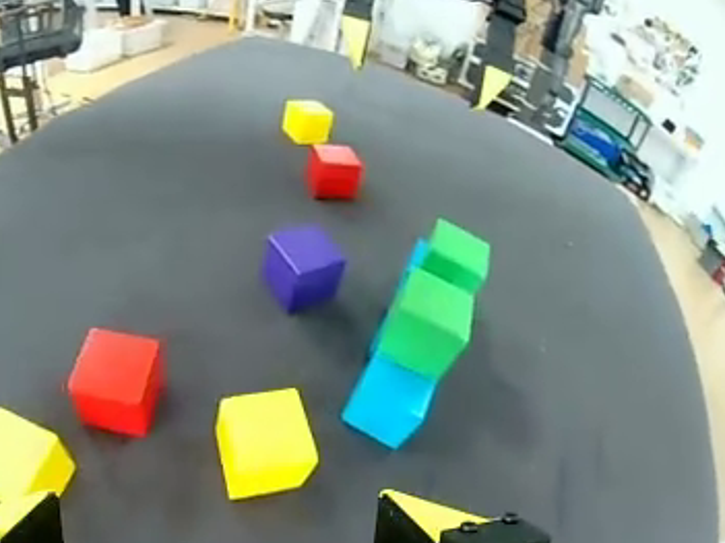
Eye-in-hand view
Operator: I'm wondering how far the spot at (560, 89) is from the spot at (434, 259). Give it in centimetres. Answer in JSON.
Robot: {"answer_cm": 252.2}
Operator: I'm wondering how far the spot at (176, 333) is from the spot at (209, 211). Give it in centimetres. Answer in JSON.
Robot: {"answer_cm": 10.2}
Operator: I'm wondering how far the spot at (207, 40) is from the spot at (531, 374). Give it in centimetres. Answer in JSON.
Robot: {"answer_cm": 378.6}
